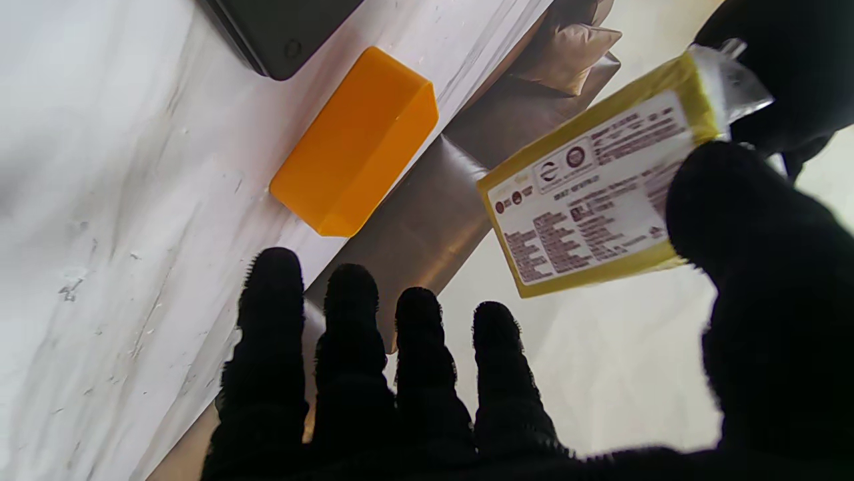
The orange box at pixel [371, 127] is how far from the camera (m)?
The orange box at pixel [371, 127] sits about 0.301m away.
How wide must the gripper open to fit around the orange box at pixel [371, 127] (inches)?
Around 6.1in, I'd say.
